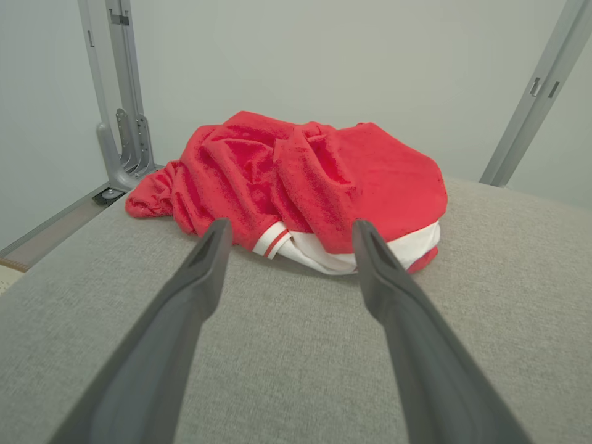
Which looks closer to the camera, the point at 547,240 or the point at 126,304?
the point at 126,304

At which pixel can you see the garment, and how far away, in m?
(306,179), 0.243 m

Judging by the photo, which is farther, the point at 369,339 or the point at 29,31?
the point at 29,31

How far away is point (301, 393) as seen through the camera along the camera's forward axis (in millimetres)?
193

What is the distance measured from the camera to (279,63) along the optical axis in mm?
724

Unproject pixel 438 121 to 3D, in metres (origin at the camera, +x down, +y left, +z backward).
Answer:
(-0.242, -0.342, -0.728)

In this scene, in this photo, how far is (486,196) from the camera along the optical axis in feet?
1.382

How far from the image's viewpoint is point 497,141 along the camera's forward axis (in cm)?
72.5

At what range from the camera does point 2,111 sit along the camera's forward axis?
500 mm

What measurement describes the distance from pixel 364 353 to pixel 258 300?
86mm

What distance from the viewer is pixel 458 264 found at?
0.954 ft

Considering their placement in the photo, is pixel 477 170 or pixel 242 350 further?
pixel 477 170

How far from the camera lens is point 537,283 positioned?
0.929 feet

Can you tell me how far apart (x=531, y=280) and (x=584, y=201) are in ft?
2.322

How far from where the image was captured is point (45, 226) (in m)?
0.652

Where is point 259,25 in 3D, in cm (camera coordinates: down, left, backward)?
(-46.4, 8.6, -68.6)

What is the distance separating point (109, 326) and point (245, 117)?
0.251 m

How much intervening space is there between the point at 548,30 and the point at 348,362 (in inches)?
30.44
